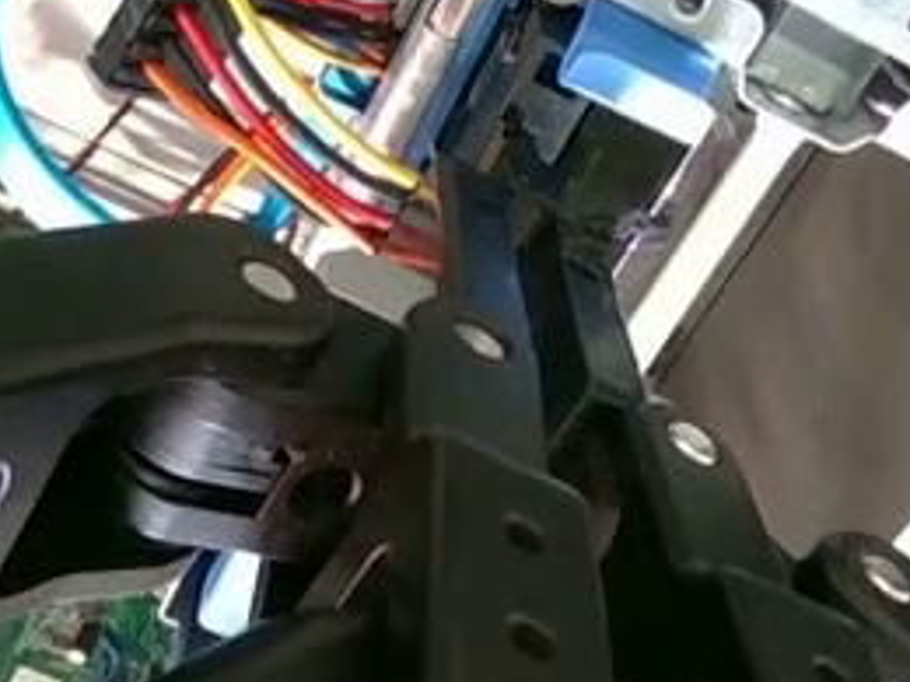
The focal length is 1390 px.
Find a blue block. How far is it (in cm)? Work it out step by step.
Pixel: (635, 57)
Edge pixels: (571, 37), (711, 102)
Size in the image = √((711 − 571)² + (102 − 37)²) = 154 px
True size ≈ 1.6 cm
Distance from the camera = focal length × true size / size in the image = 1390 × 1.6 / 154 = 14.4 cm
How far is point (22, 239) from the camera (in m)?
0.100
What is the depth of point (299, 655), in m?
0.084
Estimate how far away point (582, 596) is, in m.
0.090
